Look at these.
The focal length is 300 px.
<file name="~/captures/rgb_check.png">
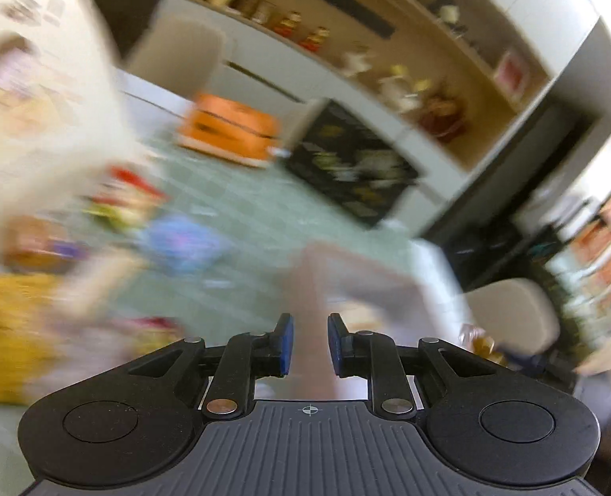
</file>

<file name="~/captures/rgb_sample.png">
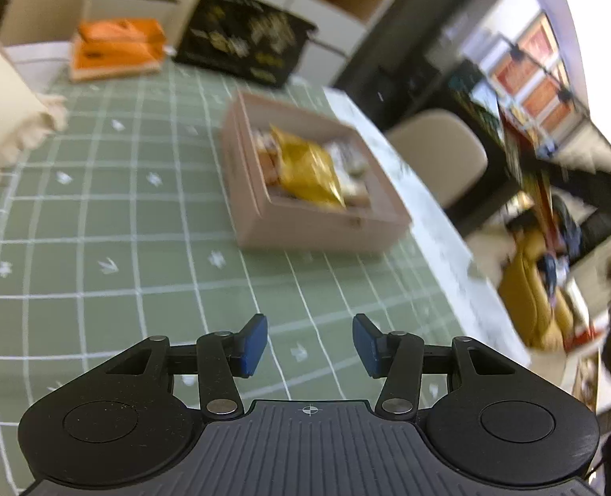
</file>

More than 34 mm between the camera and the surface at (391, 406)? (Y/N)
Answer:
Y
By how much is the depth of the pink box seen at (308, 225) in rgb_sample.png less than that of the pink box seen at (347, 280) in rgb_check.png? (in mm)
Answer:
86 mm
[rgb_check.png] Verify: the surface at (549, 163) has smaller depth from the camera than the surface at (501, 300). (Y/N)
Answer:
N
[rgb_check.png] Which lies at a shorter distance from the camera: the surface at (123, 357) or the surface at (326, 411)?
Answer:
The surface at (326, 411)
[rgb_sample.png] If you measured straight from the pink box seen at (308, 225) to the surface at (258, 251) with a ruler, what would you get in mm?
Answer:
55 mm
